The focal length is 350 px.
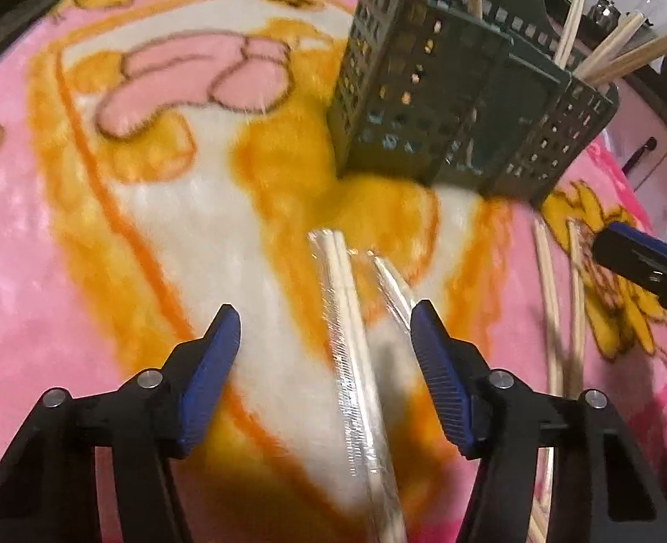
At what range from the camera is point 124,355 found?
0.112 m

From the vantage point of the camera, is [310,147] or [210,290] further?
[310,147]

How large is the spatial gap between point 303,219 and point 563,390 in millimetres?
175

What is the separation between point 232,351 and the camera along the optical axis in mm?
114

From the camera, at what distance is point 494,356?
0.523 feet

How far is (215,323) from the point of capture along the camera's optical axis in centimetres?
10.9

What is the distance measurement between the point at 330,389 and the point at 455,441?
2.51 inches

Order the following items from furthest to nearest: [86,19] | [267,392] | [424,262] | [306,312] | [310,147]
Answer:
1. [86,19]
2. [310,147]
3. [424,262]
4. [306,312]
5. [267,392]

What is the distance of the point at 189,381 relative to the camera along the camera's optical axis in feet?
0.261

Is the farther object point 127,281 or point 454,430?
point 127,281

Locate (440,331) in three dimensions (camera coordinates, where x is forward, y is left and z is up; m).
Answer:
(0.103, -0.033, -0.019)

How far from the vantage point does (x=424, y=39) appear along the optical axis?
127 mm

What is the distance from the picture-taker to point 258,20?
28.7 centimetres

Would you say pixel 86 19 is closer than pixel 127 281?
No

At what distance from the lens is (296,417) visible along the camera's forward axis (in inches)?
4.79

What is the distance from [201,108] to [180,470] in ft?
0.648

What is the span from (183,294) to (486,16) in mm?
247

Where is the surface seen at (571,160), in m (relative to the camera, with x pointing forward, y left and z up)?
(0.202, -0.177, 0.075)

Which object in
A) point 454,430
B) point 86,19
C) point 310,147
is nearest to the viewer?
point 454,430

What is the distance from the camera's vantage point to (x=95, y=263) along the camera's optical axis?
124 mm

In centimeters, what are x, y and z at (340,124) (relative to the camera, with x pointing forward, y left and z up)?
(19.3, -0.5, 8.7)

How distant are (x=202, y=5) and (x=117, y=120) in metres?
0.236

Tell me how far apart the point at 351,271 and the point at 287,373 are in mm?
55
